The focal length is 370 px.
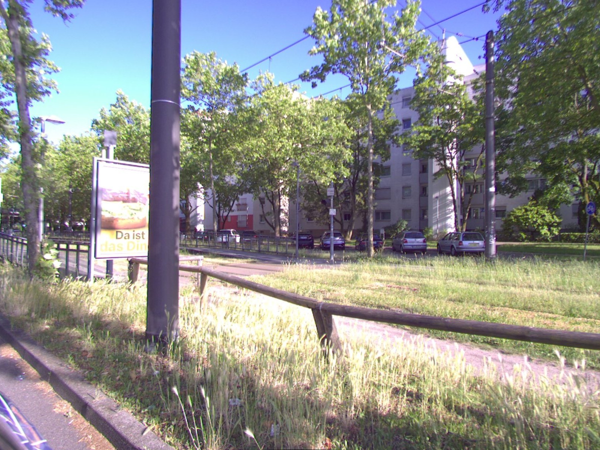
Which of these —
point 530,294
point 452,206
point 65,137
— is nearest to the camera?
point 530,294

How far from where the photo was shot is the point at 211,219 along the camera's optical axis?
65958 millimetres

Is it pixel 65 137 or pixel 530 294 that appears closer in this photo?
pixel 530 294

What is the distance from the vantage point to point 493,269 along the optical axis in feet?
41.8

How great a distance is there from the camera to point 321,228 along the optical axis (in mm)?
53651

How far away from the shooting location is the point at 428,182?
133 feet

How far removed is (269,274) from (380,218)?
3814cm

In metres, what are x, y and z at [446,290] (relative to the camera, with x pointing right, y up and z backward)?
(3.10, -1.34, -7.87)

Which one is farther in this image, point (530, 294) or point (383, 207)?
point (383, 207)

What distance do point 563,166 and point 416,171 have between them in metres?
20.6

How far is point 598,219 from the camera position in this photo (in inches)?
1060

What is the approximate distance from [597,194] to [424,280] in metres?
24.3

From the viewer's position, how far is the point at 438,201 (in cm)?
3966

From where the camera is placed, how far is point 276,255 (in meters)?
19.6

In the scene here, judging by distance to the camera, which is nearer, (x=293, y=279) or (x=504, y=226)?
(x=293, y=279)

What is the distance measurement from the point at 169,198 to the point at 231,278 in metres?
7.10

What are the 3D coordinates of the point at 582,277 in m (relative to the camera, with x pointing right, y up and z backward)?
(7.00, -1.27, -9.19)

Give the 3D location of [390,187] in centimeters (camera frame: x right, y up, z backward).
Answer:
(1147, 463, -4735)

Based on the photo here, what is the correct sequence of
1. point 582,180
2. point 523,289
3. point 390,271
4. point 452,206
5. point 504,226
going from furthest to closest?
point 452,206, point 504,226, point 582,180, point 390,271, point 523,289

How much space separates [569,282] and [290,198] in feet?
126

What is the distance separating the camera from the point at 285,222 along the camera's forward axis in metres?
53.1

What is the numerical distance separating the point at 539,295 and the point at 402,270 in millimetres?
5381

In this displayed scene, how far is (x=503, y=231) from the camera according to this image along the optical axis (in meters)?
39.6
